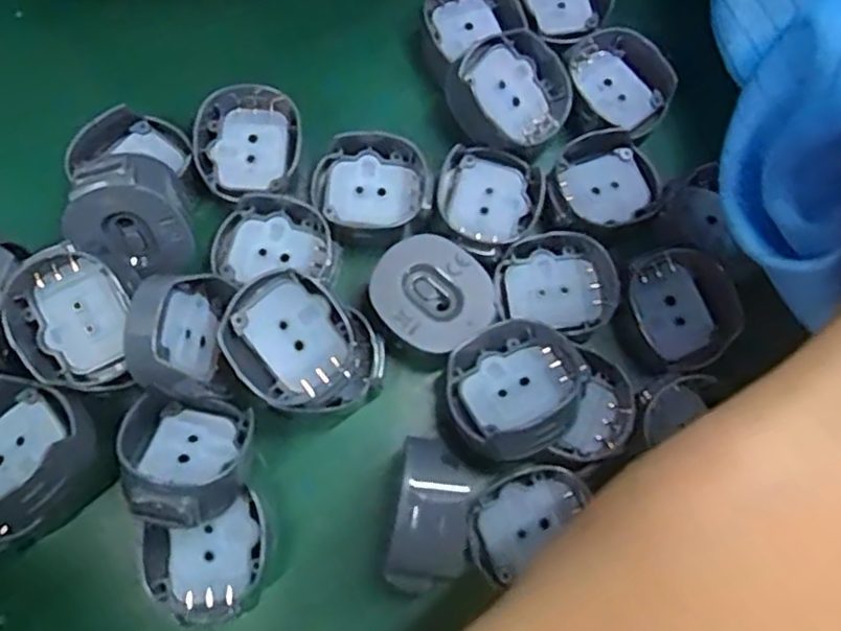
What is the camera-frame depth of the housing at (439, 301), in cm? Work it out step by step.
Edges: (395, 244), (467, 340)
Real size across the line of sight ≈ 2.7 cm
Size in pixels = √((467 - 395)² + (340 - 244)²) = 120 px
Focal length ≈ 720 px
Depth = focal length × real size / size in pixels = 720 × 2.7 / 120 = 16.2 cm
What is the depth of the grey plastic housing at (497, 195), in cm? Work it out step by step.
Edges: (490, 147), (491, 261)
Real size across the line of sight ≈ 2.7 cm
Size in pixels = √((491 - 490)² + (261 - 147)²) = 114 px
Depth = focal length × real size / size in pixels = 720 × 2.7 / 114 = 17.1 cm
